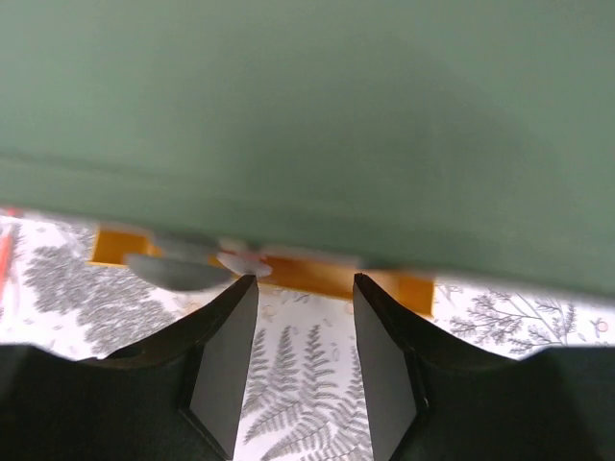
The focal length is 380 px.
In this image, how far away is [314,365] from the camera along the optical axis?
0.258 m

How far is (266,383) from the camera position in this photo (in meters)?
0.257

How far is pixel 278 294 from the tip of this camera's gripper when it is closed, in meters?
0.117

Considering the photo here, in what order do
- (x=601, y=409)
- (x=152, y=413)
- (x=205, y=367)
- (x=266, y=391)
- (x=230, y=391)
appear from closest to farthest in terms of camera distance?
(x=601, y=409) < (x=152, y=413) < (x=205, y=367) < (x=230, y=391) < (x=266, y=391)

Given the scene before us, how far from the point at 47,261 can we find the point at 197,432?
255 mm

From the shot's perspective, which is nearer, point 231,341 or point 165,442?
point 165,442

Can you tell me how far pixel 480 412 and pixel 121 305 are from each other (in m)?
0.266

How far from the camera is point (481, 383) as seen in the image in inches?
1.72

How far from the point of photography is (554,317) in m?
0.258

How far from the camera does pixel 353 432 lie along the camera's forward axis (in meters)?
0.253

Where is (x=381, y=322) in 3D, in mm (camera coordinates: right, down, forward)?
(19, 22, 94)

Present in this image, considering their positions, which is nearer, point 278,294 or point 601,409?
point 601,409

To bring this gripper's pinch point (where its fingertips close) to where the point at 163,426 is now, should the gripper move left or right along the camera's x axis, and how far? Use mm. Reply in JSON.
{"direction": "left", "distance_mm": 22}

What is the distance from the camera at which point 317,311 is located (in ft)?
0.855

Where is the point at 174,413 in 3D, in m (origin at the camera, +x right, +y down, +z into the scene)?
(-0.021, 0.029, 0.060)

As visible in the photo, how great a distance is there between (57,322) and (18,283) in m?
0.040

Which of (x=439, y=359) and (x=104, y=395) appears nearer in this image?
(x=104, y=395)

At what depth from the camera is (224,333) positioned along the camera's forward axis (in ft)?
0.304

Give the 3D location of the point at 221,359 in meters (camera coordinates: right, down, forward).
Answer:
(-0.021, 0.030, 0.090)

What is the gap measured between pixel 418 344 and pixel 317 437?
0.208m

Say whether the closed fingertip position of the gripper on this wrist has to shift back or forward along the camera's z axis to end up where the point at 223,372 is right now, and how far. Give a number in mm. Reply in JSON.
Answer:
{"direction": "back", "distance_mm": 58}

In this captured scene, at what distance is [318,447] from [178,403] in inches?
8.86

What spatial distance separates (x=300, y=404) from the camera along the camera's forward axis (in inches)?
10.05

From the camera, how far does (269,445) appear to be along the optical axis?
9.97 inches

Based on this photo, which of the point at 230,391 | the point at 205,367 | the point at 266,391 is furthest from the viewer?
the point at 266,391

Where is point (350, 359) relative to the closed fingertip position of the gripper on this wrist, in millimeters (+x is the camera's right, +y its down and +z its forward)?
(30, 66, 108)

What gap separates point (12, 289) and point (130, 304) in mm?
86
